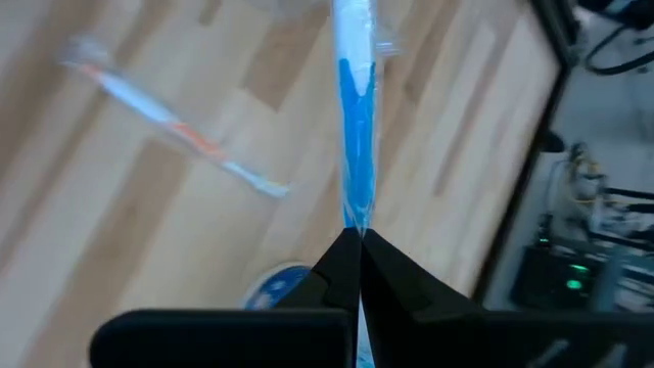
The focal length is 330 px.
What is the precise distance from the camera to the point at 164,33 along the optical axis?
0.826 feet

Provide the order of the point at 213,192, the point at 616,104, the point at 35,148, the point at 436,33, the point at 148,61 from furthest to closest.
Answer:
1. the point at 616,104
2. the point at 436,33
3. the point at 213,192
4. the point at 148,61
5. the point at 35,148

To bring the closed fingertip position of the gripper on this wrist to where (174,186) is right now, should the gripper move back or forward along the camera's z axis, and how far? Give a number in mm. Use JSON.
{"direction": "forward", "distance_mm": 165}

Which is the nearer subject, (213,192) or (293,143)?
(213,192)

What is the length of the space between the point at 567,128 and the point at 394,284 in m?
3.641

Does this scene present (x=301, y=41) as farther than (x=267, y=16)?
Yes

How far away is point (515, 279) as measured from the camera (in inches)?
111.45

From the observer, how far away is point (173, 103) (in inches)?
10.39

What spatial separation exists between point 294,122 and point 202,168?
0.328 feet

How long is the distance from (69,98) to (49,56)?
0.090 feet

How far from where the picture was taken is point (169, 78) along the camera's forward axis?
0.259m

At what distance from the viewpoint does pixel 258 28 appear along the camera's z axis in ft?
0.964

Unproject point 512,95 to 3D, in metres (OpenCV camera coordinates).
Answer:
(0.322, -0.155, 0.570)

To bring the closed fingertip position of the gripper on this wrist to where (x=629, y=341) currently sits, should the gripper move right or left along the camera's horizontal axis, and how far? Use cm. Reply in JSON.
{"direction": "right", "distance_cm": 2.2}

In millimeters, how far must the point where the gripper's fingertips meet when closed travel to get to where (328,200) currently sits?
263

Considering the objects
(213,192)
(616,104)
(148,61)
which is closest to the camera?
(148,61)

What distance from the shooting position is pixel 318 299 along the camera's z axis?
0.061m

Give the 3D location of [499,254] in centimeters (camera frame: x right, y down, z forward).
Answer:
(32.0, 12.7, 61.0)

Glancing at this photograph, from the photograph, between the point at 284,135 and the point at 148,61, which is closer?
the point at 148,61

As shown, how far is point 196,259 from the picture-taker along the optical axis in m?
0.295

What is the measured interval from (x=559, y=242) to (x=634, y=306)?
656mm

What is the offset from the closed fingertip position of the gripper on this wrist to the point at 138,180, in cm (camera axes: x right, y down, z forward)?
(-15.8, -2.2, 14.9)

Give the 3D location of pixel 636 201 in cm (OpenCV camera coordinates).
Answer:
(320.5, 17.2, 339.9)

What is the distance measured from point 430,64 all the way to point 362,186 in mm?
388

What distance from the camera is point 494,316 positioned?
3.5 centimetres

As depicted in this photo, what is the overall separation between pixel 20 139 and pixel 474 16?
1.743 ft

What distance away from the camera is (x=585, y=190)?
132.81 inches
